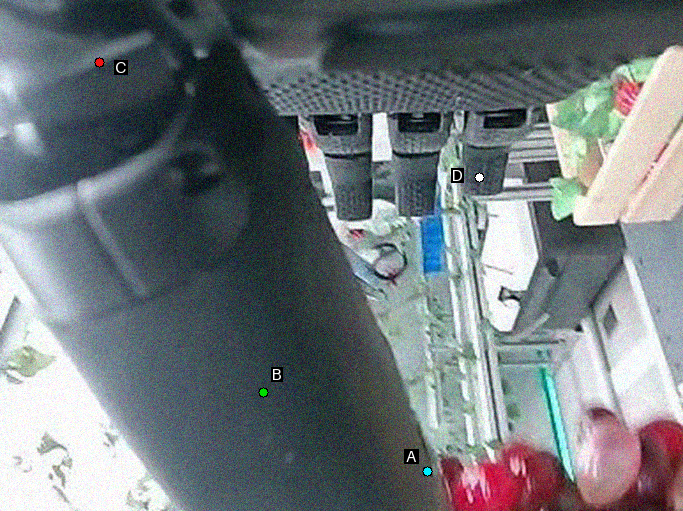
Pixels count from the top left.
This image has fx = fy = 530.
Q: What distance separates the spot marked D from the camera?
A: Approx. 16.5 cm
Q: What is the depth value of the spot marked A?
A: Approx. 9.3 cm
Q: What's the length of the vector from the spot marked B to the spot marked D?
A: Approx. 11.9 cm
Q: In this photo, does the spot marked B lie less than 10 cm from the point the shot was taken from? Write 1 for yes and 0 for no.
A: 1
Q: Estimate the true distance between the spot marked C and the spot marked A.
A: Approx. 8.0 cm
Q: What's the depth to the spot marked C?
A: Approx. 5.2 cm
